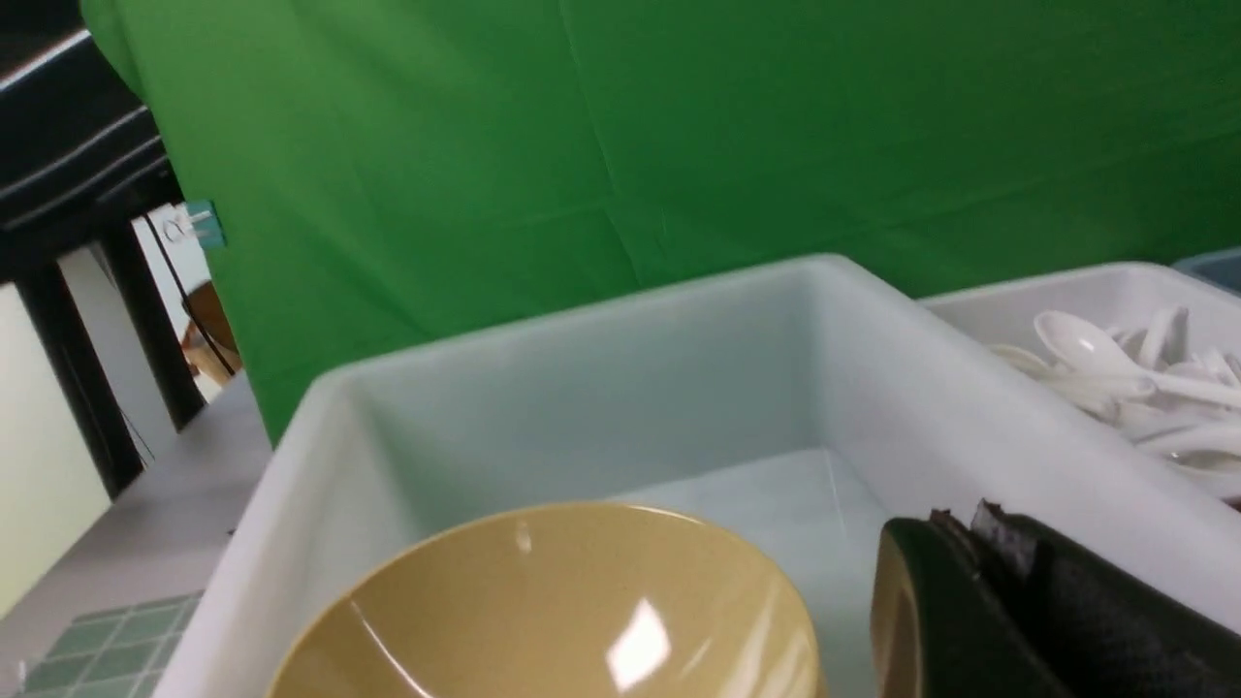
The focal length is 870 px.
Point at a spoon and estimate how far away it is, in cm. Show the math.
Pixel: (1079, 342)
Edges: (1034, 323), (1203, 401)
Span in the image = √((1203 − 1034)² + (401 − 323)²) = 186 px
Actual span ≈ 13.5 cm
Distance = focal length × actual span ÷ span in the image = 870 × 13.5 ÷ 186 = 63.1 cm
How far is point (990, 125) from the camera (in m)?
0.665
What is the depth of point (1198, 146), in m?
0.682
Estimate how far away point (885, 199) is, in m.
0.681
